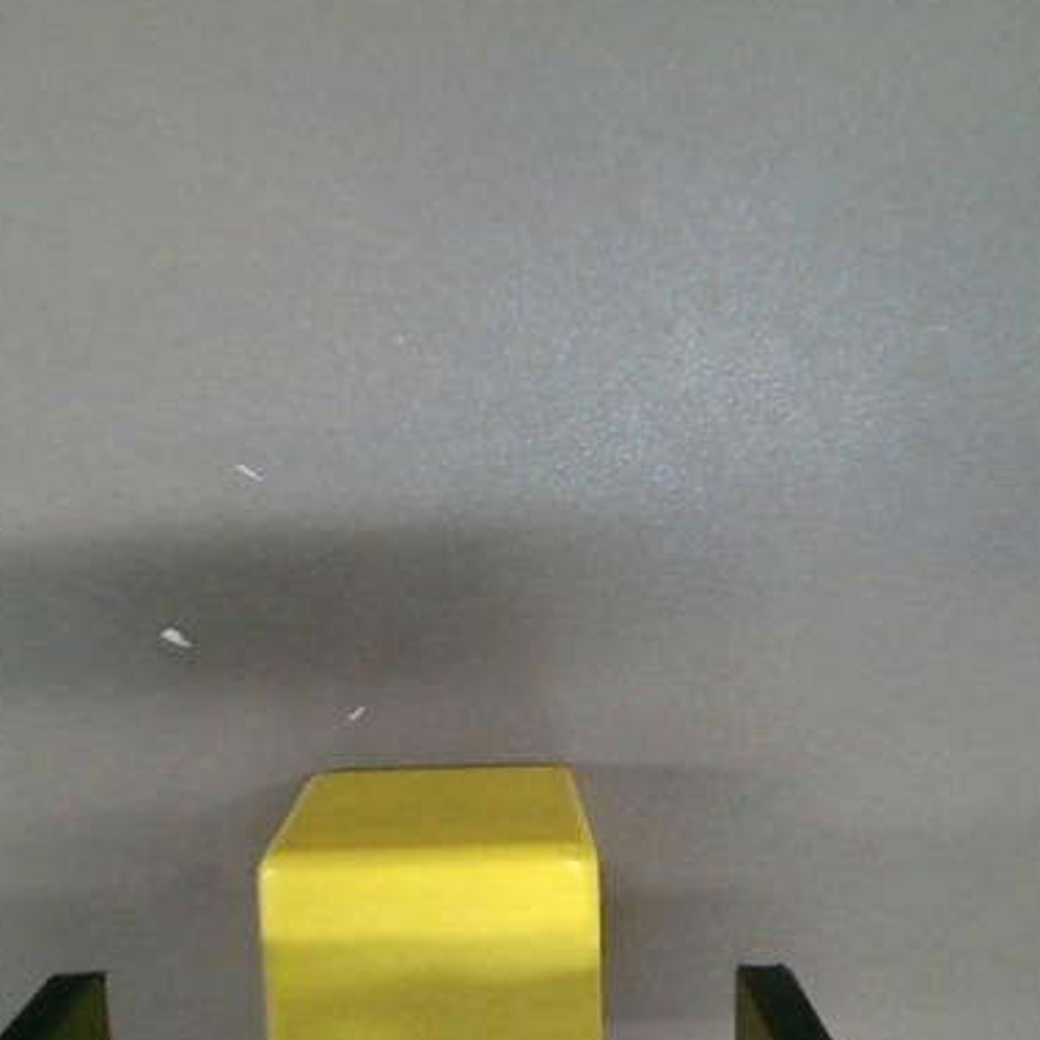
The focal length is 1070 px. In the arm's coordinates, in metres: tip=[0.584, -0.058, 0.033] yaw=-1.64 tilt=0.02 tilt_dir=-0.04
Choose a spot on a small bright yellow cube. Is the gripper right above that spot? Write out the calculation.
Small bright yellow cube: at (427, 898)
Spot straight below the gripper: (423, 988)
Offset right in the image ≈ 0.002 m
Offset up in the image ≈ 0.018 m
Image right, in the arm's axes = (cos(yaw), sin(yaw)) = (cos(-1.64), sin(-1.64)) = (-0.069, -0.998)
Image up, in the arm's axes = (-sin(yaw), cos(yaw)) = (0.998, -0.069)
Move = offset right × image right + offset up × image up = 0.002 × (-0.069, -0.998) + 0.018 × (0.998, -0.069) = (0.018, -0.003) m
New position = tip + move = (0.584, -0.058) + (0.018, -0.003) = (0.602, -0.061) m
Length of the move = √(0.018² + (-0.003)²) = 0.018 m
Lined up (within 0.02 m)? 0.018 < 0.02, so yes
